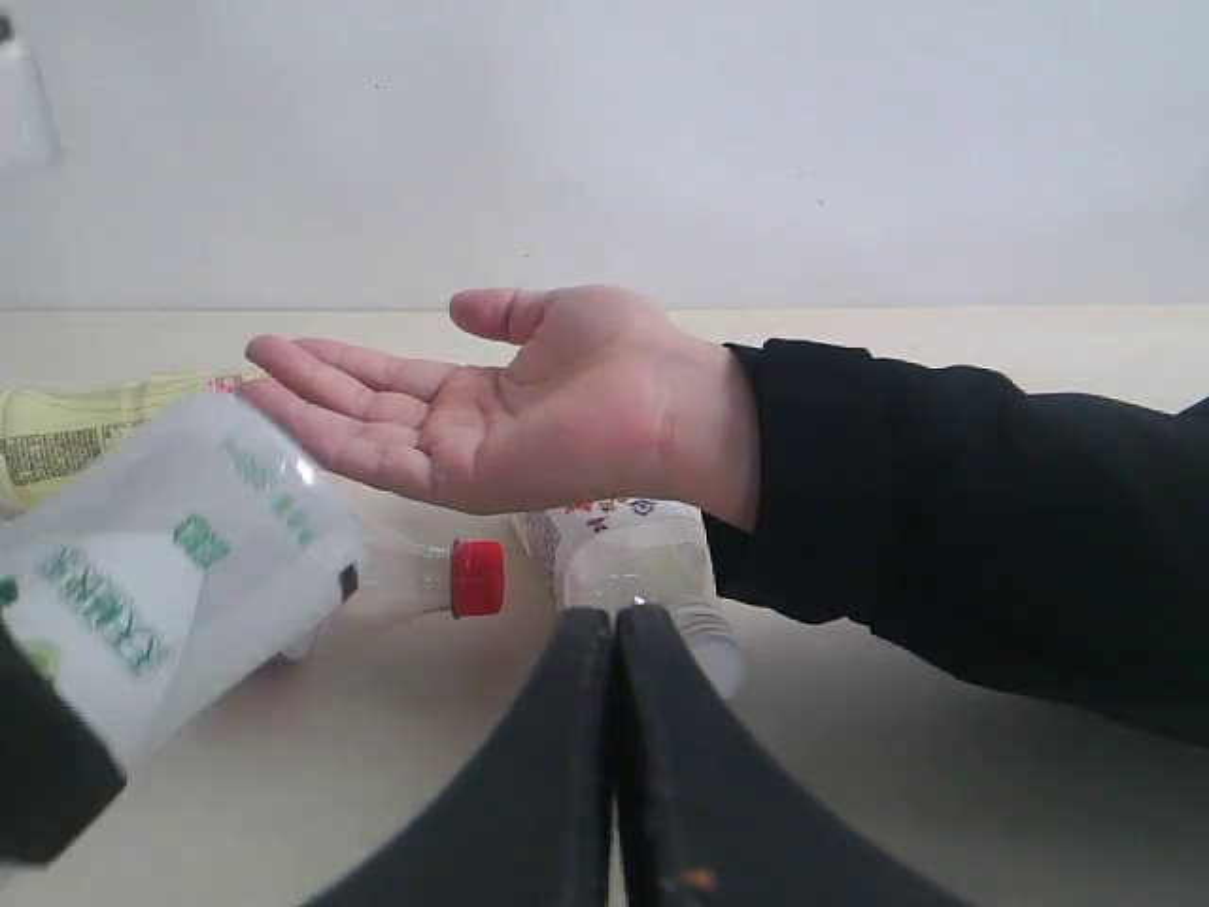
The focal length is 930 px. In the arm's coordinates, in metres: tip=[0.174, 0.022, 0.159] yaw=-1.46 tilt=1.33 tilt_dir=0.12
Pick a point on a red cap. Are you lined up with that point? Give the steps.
Red cap: at (475, 579)
Going straight down, the gripper lands: below the image
Gap right in the image: about -0.053 m
Gap up in the image: about 0.184 m
Image right, in the arm's axes = (cos(yaw), sin(yaw)) = (cos(-1.46), sin(-1.46)) = (0.111, -0.994)
Image up, in the arm's axes = (-sin(yaw), cos(yaw)) = (0.994, 0.111)
Move = gap right * image right + gap up * image up = -0.053 * (0.111, -0.994) + 0.184 * (0.994, 0.111) = (0.177, 0.073) m
Target = tip + move = (0.174, 0.022) + (0.177, 0.073) = (0.351, 0.095) m
Length of the move = sqrt(0.177^2 + 0.073^2) = 0.191 m
Lined up (within 0.02 m)? 0.191 >= 0.02, so no
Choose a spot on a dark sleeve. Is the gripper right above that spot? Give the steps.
Dark sleeve: at (945, 511)
Going straight down, the gripper lands: below the image
Gap right in the image: about 0.090 m
Gap up in the image: about 0.115 m
Image right, in the arm's axes = (cos(yaw), sin(yaw)) = (cos(-1.46), sin(-1.46)) = (0.111, -0.994)
Image up, in the arm's axes = (-sin(yaw), cos(yaw)) = (0.994, 0.111)
Move = gap right * image right + gap up * image up = 0.090 * (0.111, -0.994) + 0.115 * (0.994, 0.111) = (0.124, -0.077) m
Target = tip + move = (0.174, 0.022) + (0.124, -0.077) = (0.298, -0.055) m
Length of the move = sqrt(0.124^2 + (-0.077)^2) = 0.146 m
Lined up (within 0.02 m)? 0.146 >= 0.02, so no
